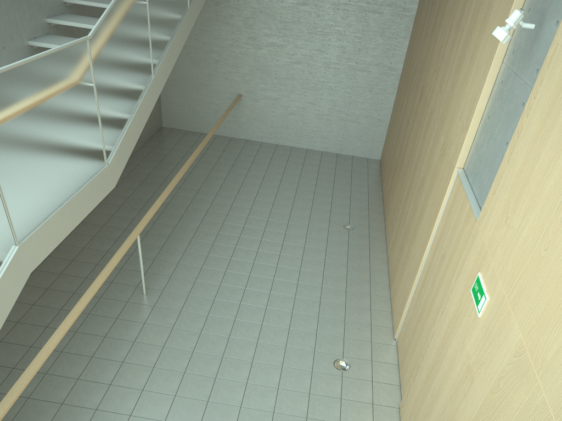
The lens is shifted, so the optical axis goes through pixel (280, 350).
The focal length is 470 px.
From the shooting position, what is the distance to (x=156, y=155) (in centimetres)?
879

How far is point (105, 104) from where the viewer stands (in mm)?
4142

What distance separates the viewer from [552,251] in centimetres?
223

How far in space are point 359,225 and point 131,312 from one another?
4028 millimetres

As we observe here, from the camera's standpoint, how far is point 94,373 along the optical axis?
182 inches

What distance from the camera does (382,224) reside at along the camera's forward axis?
767cm

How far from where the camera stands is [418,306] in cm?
473

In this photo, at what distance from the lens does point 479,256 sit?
3172 millimetres

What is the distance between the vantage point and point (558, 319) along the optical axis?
2081 mm

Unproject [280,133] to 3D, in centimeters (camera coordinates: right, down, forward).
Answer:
(-2, -454, 976)

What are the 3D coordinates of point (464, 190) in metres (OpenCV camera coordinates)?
(1.52, -1.32, 3.86)

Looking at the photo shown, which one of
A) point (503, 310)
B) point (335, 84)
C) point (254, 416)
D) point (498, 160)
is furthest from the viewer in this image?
point (335, 84)

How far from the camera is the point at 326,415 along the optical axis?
4.54m

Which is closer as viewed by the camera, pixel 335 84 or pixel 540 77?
pixel 540 77

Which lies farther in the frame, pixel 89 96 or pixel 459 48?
pixel 459 48

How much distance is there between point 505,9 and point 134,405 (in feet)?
14.5

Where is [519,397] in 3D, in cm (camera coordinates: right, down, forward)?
(119, 24, 232)

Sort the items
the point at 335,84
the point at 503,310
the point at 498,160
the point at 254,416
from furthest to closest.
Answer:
the point at 335,84, the point at 254,416, the point at 498,160, the point at 503,310

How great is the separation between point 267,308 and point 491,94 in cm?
311

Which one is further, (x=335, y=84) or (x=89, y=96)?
(x=335, y=84)

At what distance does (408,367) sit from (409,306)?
30.6 inches

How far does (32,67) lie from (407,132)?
543 centimetres

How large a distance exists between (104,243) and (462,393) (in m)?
5.20
